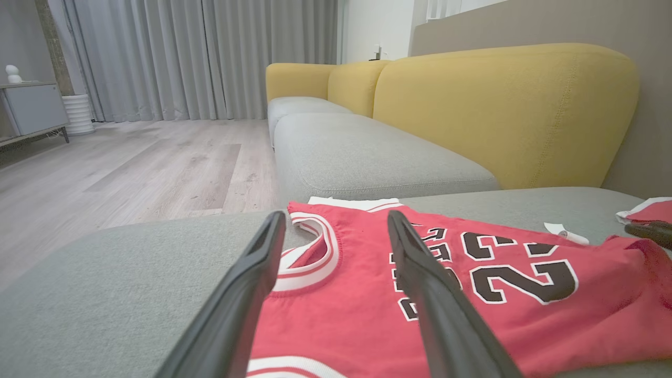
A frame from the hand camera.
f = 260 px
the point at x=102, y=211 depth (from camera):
107.8 cm
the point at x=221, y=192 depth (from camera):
129.5 cm
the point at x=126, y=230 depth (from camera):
33.4 cm
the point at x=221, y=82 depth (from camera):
307.4 cm
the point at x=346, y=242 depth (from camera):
29.0 cm
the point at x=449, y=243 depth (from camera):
27.0 cm
